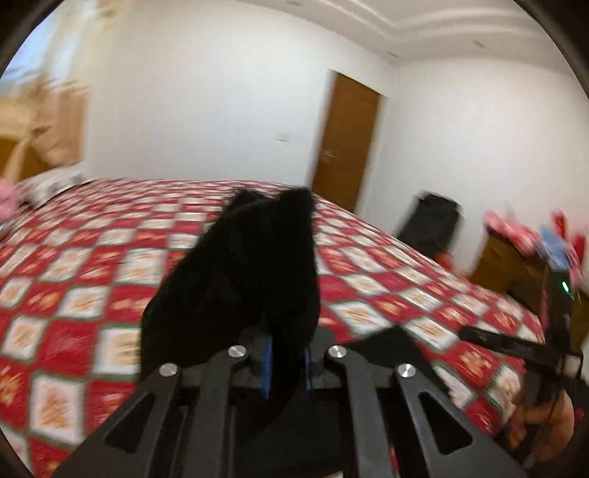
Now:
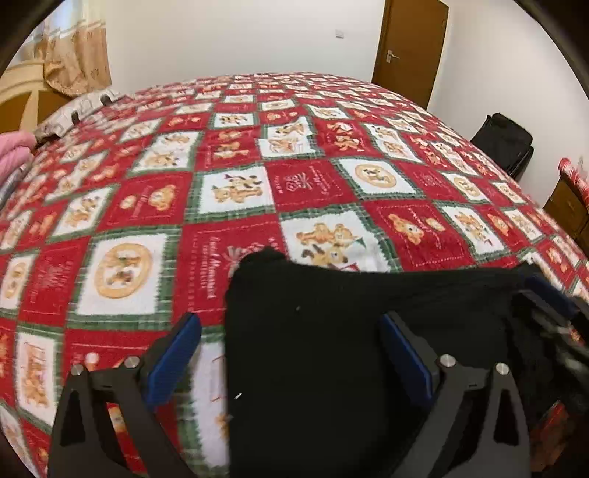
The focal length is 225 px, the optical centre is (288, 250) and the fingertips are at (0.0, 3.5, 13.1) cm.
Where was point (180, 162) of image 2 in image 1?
[156, 279]
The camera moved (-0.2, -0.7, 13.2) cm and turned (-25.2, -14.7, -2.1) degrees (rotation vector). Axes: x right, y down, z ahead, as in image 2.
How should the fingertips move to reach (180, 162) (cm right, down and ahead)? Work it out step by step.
In image 1: (156, 279)
Lens distortion: too large to triangulate
Estimated depth ~ 24.9 cm
Right of the camera ~ -13.8 cm
Down from the camera ~ -11.3 cm
From the fingertips = (right, down, depth) - fingertips = (-13.8, -11.3, 24.9) - (0.0, 3.5, 13.1) = (-13.8, -14.8, 11.8) cm
Between the fingers? no
